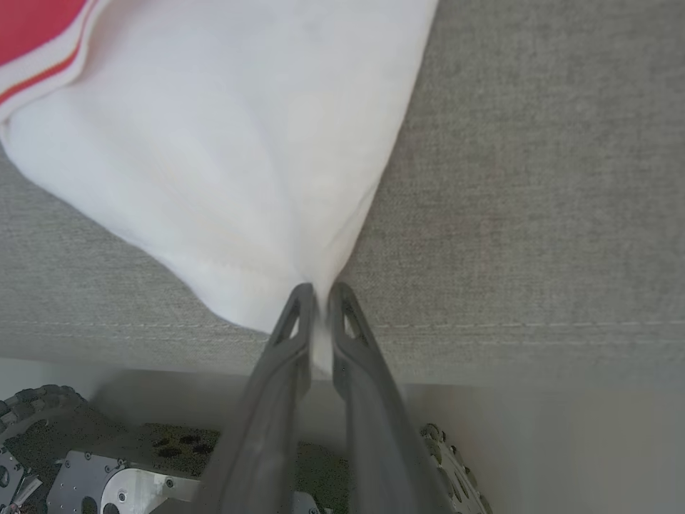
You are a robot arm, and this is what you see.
Distance of the point at 331,266 from the lens?
Around 10.3 centimeters
Work out how far the point at 334,66 is from the camera's viewpoint.
Around 8.6 centimeters
Estimate the distance from the camera to the point at 628,155.
Around 8.4 centimeters
When you look at this picture and think about how far things are from the camera, which would you say is nearer, the point at 143,358 or the point at 511,183?
The point at 511,183
What's the distance to the point at 429,298 from the camera position?
Around 10.2 centimeters
Estimate, in the real 3D scene, the distance from the point at 429,298 to the point at 31,251.
Around 14.4 centimeters
How far into the scene is the point at 31,251, counting from the camera?
Around 12.4 centimeters
